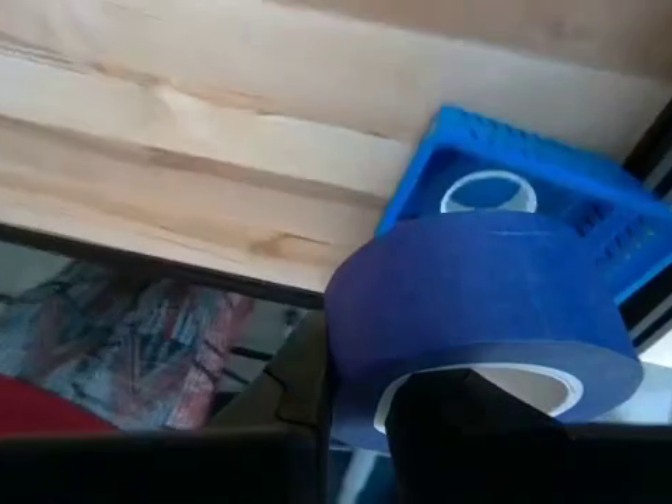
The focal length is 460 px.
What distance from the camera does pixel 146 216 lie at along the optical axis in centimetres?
29.8

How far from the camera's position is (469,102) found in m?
0.213

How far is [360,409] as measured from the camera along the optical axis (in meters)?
0.087

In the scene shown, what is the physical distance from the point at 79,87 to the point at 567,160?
244 mm

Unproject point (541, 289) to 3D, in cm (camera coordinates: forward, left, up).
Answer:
(7.8, -3.5, -0.6)

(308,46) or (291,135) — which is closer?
(308,46)

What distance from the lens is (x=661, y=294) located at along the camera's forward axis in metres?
0.255

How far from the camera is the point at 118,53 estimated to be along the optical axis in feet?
0.718

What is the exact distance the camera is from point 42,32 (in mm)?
216

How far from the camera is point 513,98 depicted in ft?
0.683

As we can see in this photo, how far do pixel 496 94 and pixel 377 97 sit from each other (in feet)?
0.177

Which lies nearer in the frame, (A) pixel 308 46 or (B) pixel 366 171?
(A) pixel 308 46

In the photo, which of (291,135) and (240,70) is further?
(291,135)

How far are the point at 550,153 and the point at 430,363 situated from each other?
0.152 m

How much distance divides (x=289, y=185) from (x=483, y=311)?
20.0 cm

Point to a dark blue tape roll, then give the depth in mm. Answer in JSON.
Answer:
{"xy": [485, 315], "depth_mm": 74}

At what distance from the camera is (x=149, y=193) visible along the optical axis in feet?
0.928

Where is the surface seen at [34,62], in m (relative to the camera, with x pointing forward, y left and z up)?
(0.229, 0.159, 0.100)
